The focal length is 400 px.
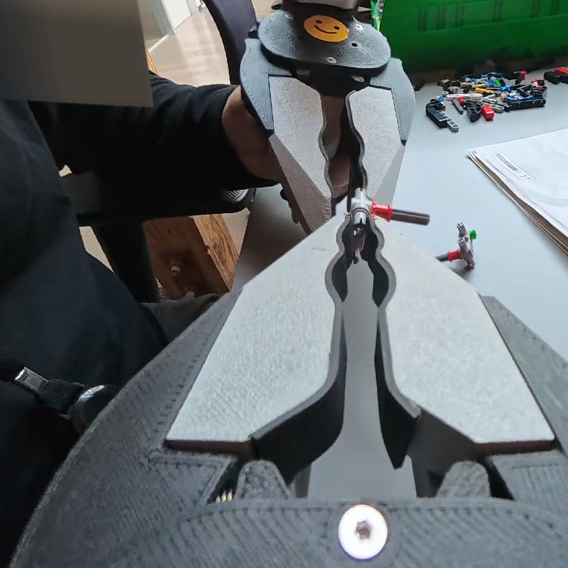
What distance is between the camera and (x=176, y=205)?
0.411 metres

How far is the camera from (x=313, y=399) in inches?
2.84

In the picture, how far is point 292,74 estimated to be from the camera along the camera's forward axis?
0.208m

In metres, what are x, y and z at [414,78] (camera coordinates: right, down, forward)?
(0.173, -0.272, 0.485)

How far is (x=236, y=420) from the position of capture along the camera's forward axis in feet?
0.235

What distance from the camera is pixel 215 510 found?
57mm

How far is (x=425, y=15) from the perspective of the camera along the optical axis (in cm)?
44.1

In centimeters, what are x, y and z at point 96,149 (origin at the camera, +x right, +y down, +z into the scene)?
(-15.8, -12.0, 38.2)

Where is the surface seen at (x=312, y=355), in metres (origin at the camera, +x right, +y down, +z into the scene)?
(0.007, 0.014, 0.081)

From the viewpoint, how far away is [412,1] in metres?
0.430

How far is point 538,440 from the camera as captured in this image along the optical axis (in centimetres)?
6.0

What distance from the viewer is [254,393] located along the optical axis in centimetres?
7.5
